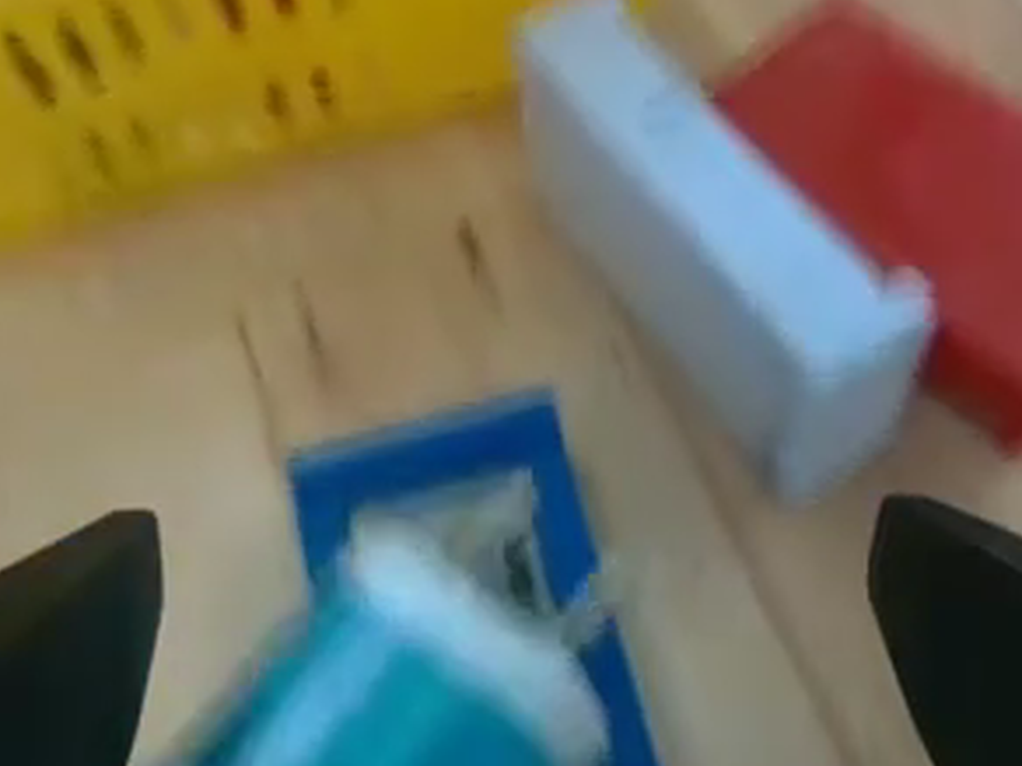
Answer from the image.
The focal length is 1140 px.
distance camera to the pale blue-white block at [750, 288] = 12.1 cm.
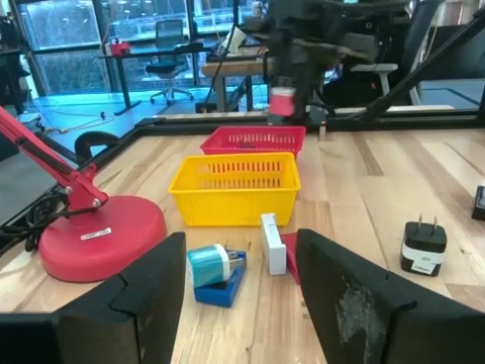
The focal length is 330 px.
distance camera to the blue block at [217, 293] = 29.0 cm.
